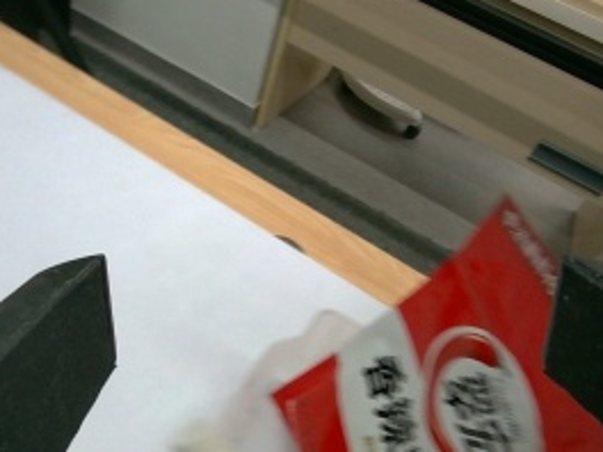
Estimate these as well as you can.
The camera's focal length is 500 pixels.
Depth to the surface at (85, 154), please. Give it in centimeters.
Answer: Close to 49.1 centimetres.
Say the depth of the surface at (343, 44). Give it in centimeters.
Answer: 143.9 centimetres from the camera.
What distance separates the surface at (272, 334) from the camera (centimeters)?
Answer: It's roughly 40.5 centimetres from the lens.
